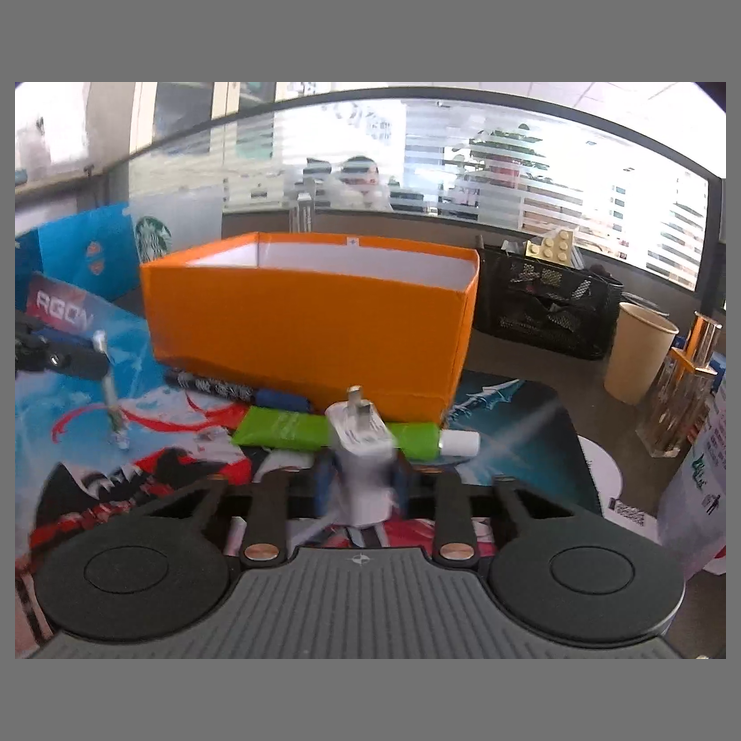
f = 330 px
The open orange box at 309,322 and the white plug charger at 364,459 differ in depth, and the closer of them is the white plug charger.
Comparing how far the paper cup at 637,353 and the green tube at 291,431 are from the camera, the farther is the paper cup.
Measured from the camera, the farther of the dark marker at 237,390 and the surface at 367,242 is the surface at 367,242.
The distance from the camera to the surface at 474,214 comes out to 430 mm.
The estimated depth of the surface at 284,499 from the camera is 78 mm.
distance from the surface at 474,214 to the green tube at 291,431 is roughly 415 mm
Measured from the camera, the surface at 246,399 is 241 mm away.
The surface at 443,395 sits 203 mm from the camera.
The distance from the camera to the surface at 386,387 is 211 mm.
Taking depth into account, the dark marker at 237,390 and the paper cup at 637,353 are 372 mm apart.
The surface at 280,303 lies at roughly 209 mm from the camera.
